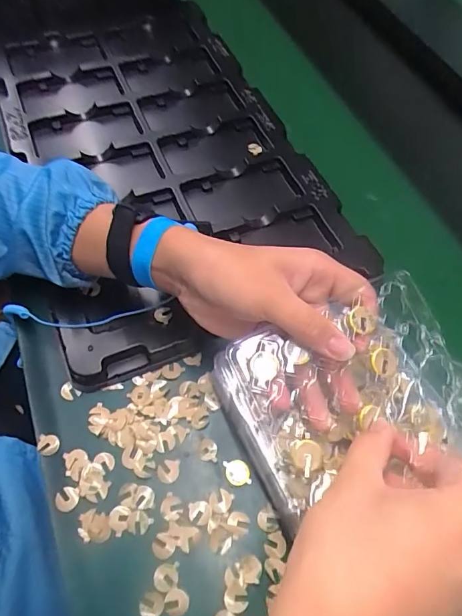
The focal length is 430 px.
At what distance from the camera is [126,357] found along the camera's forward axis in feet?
1.310

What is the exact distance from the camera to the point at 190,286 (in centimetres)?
32.1

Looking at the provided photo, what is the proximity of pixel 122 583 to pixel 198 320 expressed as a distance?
0.670ft

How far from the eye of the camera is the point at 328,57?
0.936 m

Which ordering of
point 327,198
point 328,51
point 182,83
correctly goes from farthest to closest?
point 328,51
point 182,83
point 327,198

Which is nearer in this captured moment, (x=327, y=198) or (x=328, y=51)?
(x=327, y=198)

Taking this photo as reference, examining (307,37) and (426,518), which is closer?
(426,518)

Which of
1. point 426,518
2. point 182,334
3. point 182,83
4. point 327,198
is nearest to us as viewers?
point 426,518

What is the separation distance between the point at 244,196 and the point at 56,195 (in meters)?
0.230

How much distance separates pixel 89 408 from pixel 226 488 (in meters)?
0.138

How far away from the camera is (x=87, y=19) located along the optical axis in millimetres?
611

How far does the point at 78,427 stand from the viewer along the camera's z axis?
37.5cm

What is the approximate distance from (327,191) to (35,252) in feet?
1.051

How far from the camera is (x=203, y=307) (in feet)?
1.079

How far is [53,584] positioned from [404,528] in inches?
14.70

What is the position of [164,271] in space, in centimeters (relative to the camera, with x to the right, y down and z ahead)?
(-5.2, -2.8, 33.5)

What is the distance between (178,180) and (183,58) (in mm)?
238

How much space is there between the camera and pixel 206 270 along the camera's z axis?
308mm

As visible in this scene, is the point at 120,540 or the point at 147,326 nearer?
the point at 120,540

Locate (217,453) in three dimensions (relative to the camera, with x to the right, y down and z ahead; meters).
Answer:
(-0.011, 0.124, 0.370)

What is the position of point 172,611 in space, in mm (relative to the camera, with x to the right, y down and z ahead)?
(-42, 216, 311)

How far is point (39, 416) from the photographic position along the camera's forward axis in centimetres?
38.0

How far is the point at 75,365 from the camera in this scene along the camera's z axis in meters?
0.387
